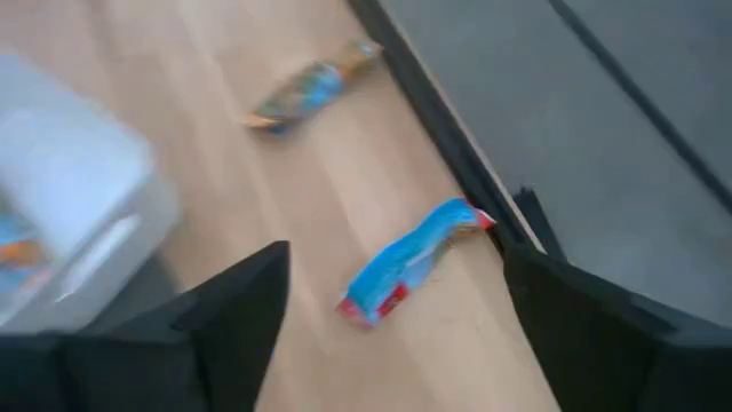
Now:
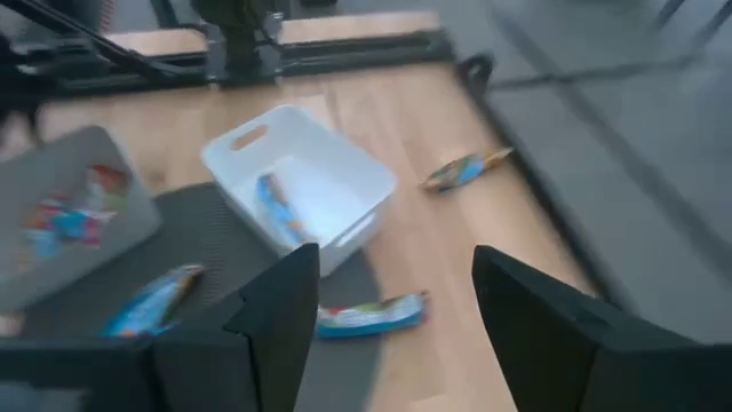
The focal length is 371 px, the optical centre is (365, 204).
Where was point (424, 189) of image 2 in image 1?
[253, 129]
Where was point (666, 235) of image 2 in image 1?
[593, 99]
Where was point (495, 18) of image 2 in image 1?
out of view
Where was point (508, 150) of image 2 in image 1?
[378, 49]
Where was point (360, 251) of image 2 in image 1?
[154, 258]
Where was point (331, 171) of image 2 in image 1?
[85, 130]
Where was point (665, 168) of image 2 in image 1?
[594, 23]
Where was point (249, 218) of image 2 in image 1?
out of view
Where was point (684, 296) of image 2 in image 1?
[608, 161]
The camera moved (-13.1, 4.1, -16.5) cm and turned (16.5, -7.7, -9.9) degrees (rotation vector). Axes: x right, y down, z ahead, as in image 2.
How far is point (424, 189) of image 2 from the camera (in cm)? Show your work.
In image 1: (253, 129)
Lens distortion: small
Without the rotation = (253, 129) rotated by (-16.5, 7.7, 9.9) degrees = (312, 224)
Parallax in x = 312 − 424 = -112 px
Pixels from centre = 312 − 365 = -53 px
Depth = (focal length × move right − pixels from centre × move ahead) / parallax = (371 × (-13.1) − (-53) × (-16.5)) / (-112) = (-4860.1 − 874.5) / (-112) = -5734.6 / (-112) = 51.2 cm
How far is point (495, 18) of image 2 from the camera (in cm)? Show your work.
In image 1: out of view, so can't triangulate
Estimated depth ≈ 261.2 cm
